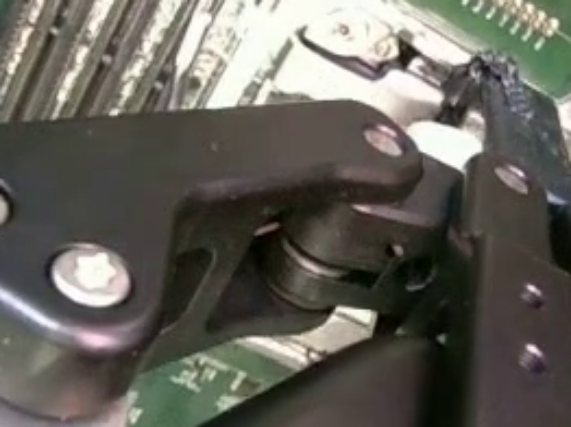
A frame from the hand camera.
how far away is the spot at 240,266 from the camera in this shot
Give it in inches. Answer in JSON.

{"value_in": 4.6}

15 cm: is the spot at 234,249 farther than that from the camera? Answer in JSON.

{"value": false}

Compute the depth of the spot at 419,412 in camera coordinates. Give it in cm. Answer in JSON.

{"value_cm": 8.2}

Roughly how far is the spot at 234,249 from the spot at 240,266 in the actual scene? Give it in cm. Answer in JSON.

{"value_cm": 1.3}

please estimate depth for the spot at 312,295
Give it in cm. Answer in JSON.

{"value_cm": 11.6}

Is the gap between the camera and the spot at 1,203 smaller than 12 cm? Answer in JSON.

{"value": true}

